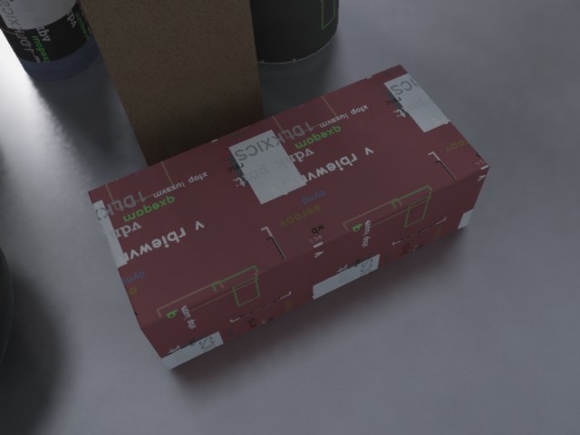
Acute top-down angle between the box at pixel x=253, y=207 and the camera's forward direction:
68 degrees
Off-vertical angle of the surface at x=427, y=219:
0 degrees
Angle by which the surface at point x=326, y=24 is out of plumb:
0 degrees
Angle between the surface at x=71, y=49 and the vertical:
0 degrees
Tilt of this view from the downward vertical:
32 degrees
